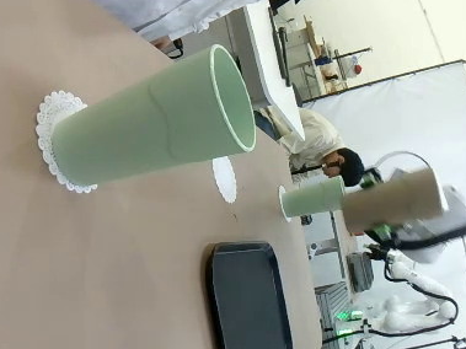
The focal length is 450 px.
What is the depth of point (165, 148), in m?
0.329
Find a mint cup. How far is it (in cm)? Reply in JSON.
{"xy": [189, 114], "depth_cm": 30.6}
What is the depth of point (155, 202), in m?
0.518
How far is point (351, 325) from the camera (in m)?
2.622
